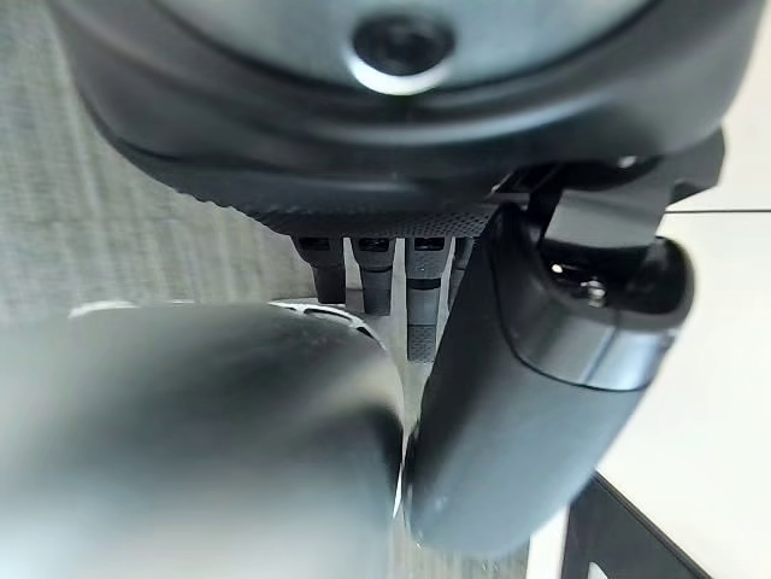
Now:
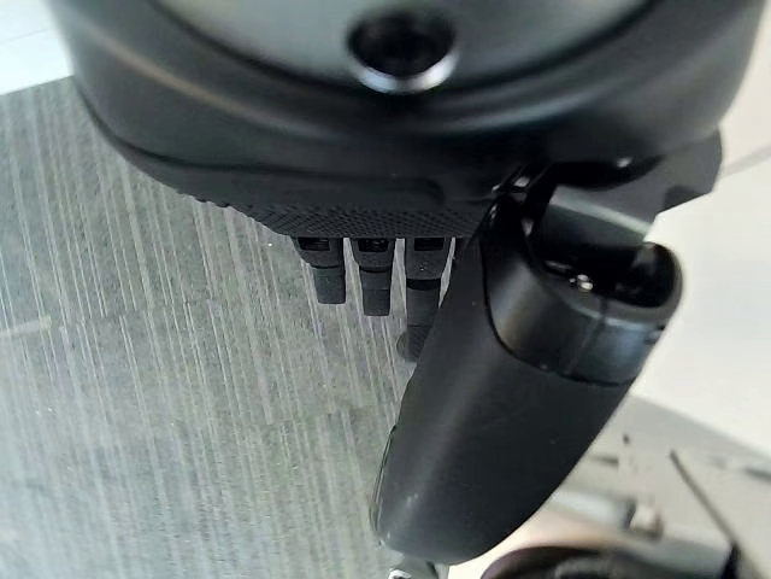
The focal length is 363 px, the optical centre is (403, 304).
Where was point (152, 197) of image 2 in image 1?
hidden
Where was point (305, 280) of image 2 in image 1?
hidden
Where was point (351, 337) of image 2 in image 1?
hidden
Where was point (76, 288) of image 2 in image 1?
out of view
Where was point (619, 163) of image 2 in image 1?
on the gripper
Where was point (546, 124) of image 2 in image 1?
on the gripper
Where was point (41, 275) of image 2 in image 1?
out of view
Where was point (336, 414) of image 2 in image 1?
hidden
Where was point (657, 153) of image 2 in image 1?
on the gripper
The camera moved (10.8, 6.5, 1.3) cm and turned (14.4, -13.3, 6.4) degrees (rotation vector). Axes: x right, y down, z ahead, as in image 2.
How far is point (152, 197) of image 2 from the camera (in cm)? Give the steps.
Same point in image 1: hidden, so can't triangulate
Estimated depth ≈ 60.5 cm
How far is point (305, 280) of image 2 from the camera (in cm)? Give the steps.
Same point in image 1: hidden, so can't triangulate
Estimated depth ≈ 61.4 cm
